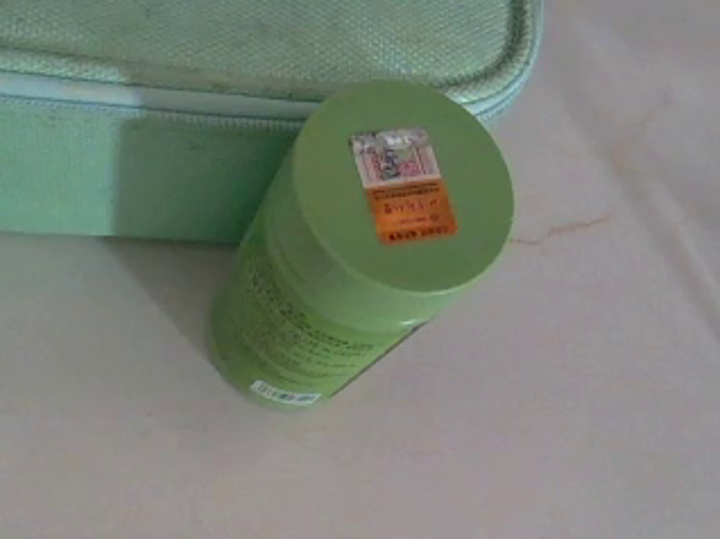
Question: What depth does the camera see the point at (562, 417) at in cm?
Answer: 30.0

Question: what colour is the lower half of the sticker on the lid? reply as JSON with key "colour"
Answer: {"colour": "orange"}

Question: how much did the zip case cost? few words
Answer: can't tell from the photo

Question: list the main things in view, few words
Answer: green bottle, pale green zip case, pale cloth-like surface

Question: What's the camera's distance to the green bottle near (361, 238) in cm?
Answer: 17.7

